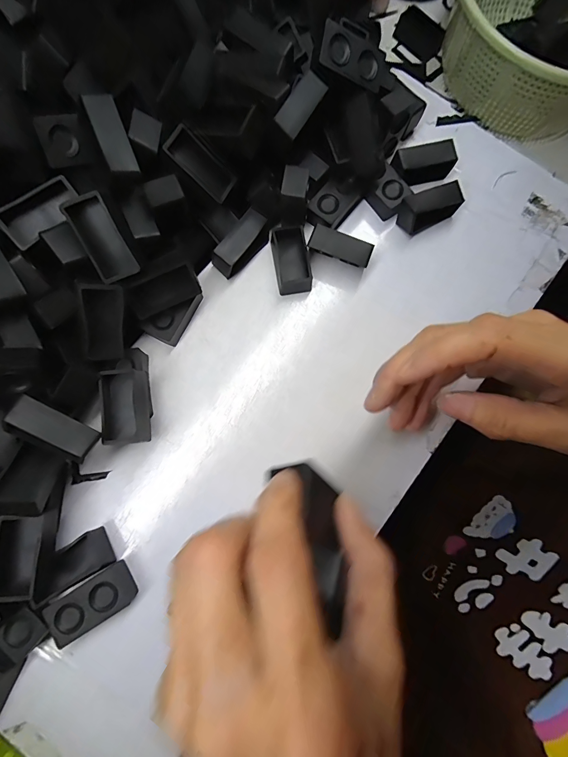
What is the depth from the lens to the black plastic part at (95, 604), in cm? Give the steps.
Edge pixels: (48, 630), (132, 576)
Real size parallel to the image plane ≈ 5.6 cm
Size in the image = √((132 - 48)² + (630 - 576)²) = 100 px
Focal length ≈ 350 px
Distance from the camera = focal length × real size / size in the image = 350 × 5.6 / 100 = 19.6 cm
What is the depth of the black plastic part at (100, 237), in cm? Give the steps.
Edge pixels: (77, 196), (124, 279)
Real size parallel to the image plane ≈ 5.0 cm
Size in the image = √((124 - 77)² + (279 - 196)²) = 95 px
Distance from the camera = focal length × real size / size in the image = 350 × 5.0 / 95 = 18.4 cm
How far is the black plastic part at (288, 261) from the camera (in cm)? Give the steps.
Edge pixels: (283, 226), (296, 294)
Real size parallel to the image plane ≈ 4.8 cm
Size in the image = √((296 - 283)² + (294 - 226)²) = 69 px
Distance from the camera = focal length × real size / size in the image = 350 × 4.8 / 69 = 24.3 cm
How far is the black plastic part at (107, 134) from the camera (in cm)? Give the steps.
Edge pixels: (95, 94), (126, 175)
Real size parallel to the image plane ≈ 4.4 cm
Size in the image = √((126 - 95)² + (175 - 94)²) = 87 px
Distance from the camera = focal length × real size / size in the image = 350 × 4.4 / 87 = 17.7 cm
